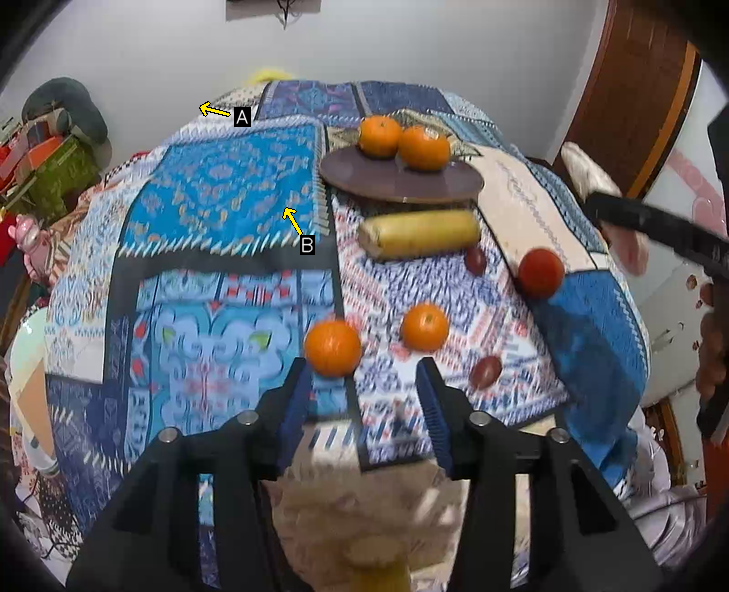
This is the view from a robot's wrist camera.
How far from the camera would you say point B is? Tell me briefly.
Measured from the camera, point B is 25.2 cm away.
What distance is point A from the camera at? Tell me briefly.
Point A is at a depth of 92.4 cm.
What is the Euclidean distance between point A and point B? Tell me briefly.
Going straight from point A to point B covers 124.7 cm.
